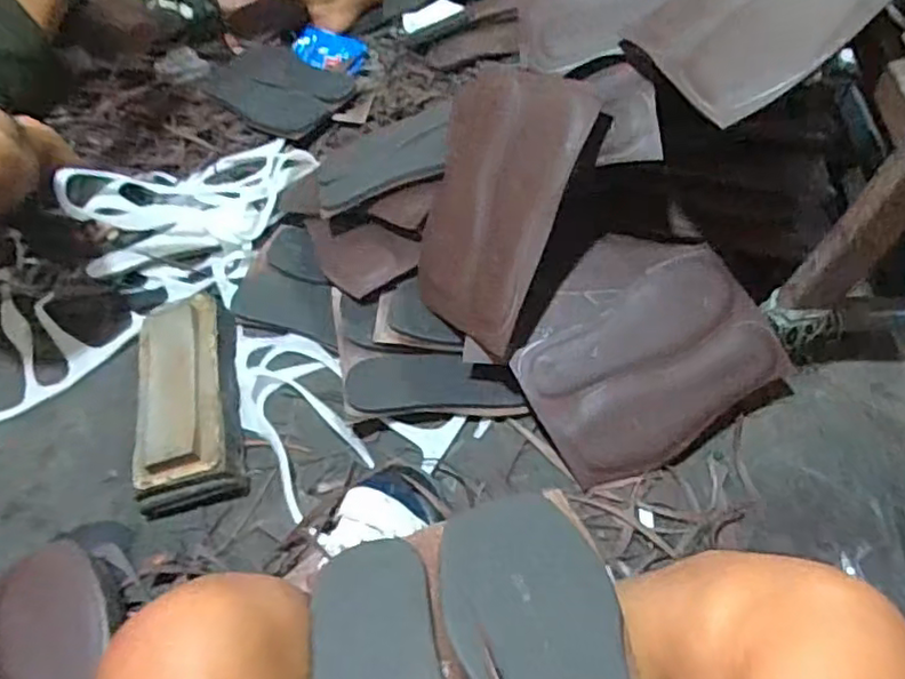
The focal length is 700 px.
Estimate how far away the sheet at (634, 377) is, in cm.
69.2
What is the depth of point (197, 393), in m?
0.725
